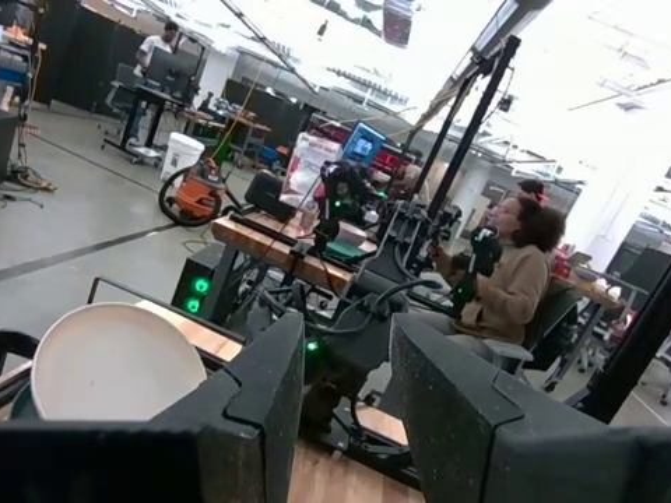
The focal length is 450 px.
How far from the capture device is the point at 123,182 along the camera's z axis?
16.523 feet

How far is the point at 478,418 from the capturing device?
2.50 inches

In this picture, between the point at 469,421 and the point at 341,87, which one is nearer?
the point at 469,421

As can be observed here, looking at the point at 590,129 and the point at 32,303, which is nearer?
the point at 32,303

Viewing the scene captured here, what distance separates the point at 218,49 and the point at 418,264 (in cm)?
572.5

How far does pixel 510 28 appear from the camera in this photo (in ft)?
8.21

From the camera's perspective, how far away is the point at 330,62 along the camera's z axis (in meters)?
5.34

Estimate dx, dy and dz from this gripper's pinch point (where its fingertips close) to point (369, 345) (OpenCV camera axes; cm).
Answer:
(3.5, 9.1, 42.5)

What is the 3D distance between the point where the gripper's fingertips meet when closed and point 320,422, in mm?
663

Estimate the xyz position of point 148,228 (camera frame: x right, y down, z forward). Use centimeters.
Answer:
(-169.1, -20.9, 401.0)

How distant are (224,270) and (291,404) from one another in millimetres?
2053

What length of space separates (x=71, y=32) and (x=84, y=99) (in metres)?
0.81

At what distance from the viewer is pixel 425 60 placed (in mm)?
5145

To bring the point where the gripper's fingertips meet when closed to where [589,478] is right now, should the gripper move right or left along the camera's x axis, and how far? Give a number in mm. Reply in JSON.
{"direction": "right", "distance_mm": 20}

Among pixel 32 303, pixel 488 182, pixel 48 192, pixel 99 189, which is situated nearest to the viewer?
pixel 32 303

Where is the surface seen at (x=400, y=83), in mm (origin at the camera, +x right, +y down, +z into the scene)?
(740, -1934, 5249)

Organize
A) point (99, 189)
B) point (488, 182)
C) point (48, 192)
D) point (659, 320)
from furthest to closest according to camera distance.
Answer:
point (488, 182) → point (99, 189) → point (48, 192) → point (659, 320)

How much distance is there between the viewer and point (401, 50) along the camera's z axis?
203.41 inches

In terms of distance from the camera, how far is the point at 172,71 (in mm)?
5500

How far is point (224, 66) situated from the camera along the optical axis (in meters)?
5.58

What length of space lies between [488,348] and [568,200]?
364.1 cm

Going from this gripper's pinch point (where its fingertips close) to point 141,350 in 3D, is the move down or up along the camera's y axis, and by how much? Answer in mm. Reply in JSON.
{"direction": "down", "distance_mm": 95}

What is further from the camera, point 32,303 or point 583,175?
point 583,175

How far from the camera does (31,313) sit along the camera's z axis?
2.16 meters

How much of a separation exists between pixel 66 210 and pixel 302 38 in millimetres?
3337

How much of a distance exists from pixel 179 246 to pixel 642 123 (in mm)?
4746

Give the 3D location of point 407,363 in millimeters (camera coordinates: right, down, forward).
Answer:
(14, 22, 91)
